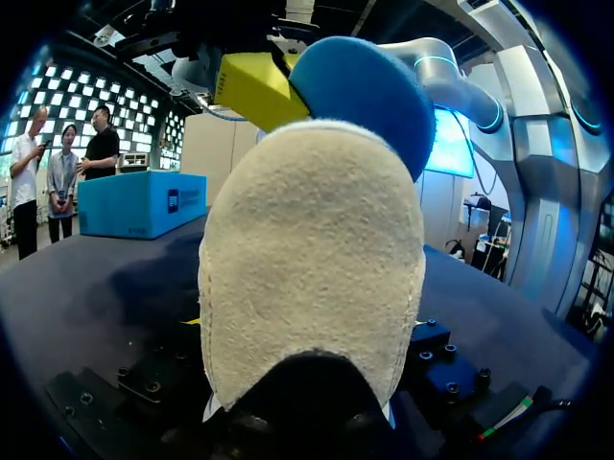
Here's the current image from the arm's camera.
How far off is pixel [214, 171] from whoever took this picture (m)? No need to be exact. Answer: about 2.29 m
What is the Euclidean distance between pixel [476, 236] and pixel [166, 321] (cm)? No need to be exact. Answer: about 302 cm
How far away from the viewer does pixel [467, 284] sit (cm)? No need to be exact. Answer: about 23 cm
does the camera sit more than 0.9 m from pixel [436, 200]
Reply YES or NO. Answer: YES
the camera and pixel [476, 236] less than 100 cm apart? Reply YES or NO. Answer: NO
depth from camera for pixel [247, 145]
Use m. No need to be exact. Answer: about 2.23 m
